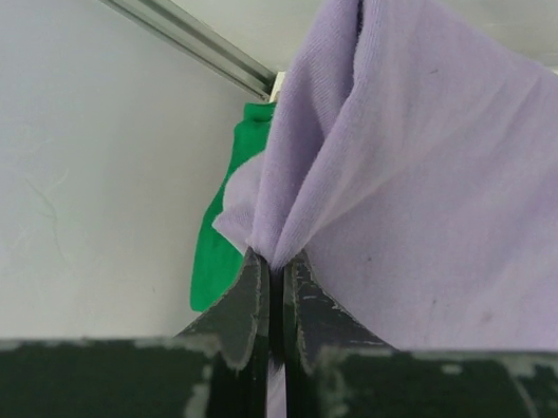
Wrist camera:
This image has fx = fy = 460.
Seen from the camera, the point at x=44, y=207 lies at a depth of 0.435 metres.
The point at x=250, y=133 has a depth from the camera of 0.436 metres.
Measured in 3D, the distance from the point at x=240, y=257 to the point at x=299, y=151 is 0.273 metres.
